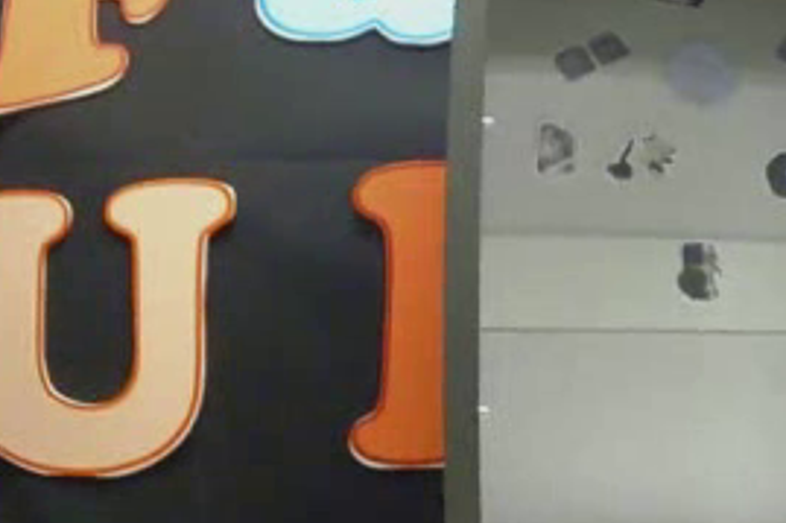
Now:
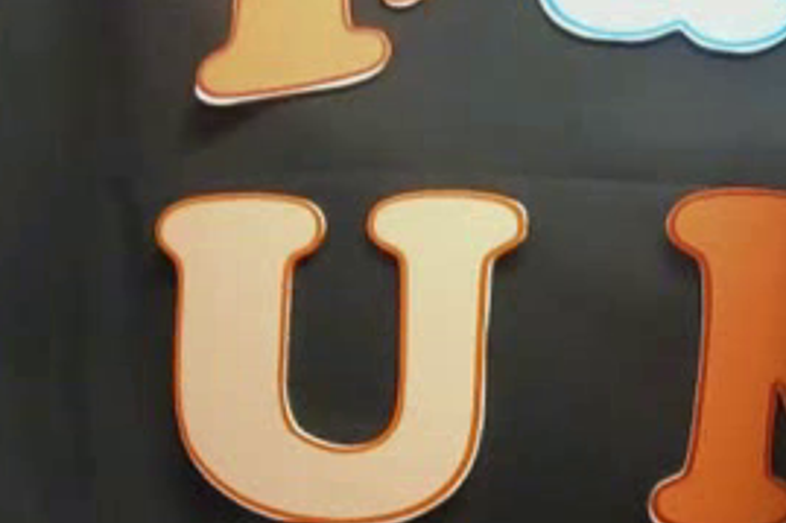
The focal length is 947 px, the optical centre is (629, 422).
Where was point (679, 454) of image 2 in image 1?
[373, 395]
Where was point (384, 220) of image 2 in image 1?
[119, 207]
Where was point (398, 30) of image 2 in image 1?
[136, 43]
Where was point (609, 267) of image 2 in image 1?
[306, 236]
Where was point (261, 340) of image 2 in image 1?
[22, 318]
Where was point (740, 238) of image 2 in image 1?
[417, 203]
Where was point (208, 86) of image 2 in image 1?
out of view
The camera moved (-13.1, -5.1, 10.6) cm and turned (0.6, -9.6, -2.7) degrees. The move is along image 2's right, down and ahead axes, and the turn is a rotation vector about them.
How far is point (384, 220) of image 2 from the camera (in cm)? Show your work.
Match in image 1: (119, 207)
Lens distortion: too large to triangulate
Depth ≈ 71.8 cm
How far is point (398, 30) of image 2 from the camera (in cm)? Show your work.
Match in image 1: (136, 43)
Lens distortion: too large to triangulate
Depth ≈ 73.4 cm
